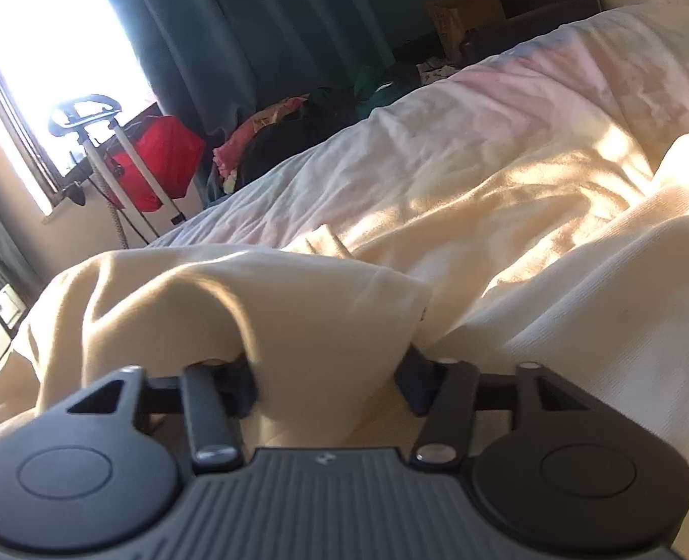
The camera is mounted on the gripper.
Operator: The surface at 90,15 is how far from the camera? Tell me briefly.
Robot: 107.9 centimetres from the camera.
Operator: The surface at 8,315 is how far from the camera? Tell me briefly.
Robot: 119.9 centimetres from the camera.
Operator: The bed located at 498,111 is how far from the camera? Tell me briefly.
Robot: 36.7 centimetres from the camera.
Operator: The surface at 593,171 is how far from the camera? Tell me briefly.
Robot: 22.7 centimetres from the camera.
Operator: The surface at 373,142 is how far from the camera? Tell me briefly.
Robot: 44.0 centimetres from the camera.
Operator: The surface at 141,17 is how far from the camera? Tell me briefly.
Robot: 104.2 centimetres from the camera.
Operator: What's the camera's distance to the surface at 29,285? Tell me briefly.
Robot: Roughly 137.8 centimetres.
